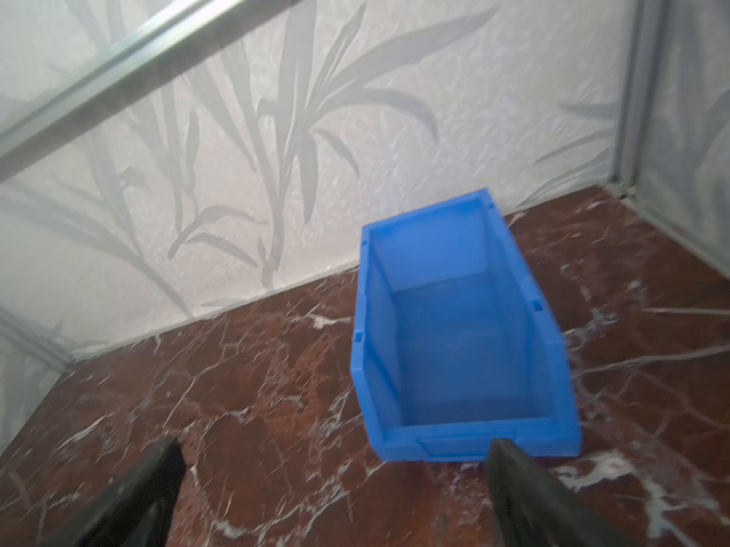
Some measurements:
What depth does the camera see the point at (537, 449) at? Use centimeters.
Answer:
24.8 cm
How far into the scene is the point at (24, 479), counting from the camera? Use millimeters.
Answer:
449 mm
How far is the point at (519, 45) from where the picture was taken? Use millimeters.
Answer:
411 mm
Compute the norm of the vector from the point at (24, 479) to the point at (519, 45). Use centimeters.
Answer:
96.2 cm
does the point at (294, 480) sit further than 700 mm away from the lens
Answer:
no
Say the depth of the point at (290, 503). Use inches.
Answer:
12.1 in
